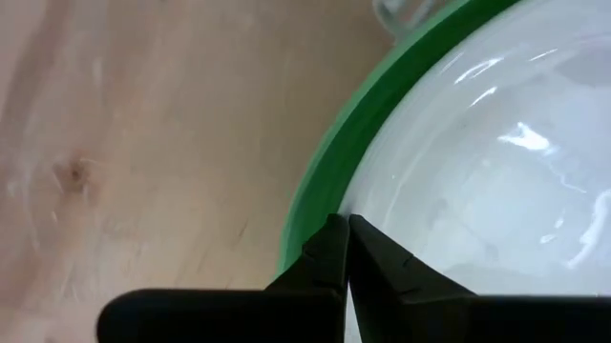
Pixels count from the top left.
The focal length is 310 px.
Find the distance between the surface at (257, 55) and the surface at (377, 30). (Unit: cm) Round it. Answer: 5 cm
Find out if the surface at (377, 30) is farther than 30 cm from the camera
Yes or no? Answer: no
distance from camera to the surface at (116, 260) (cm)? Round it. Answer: 15 cm
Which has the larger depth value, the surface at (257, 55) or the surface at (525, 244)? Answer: the surface at (525, 244)
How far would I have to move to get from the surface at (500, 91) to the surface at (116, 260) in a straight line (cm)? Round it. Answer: 19 cm
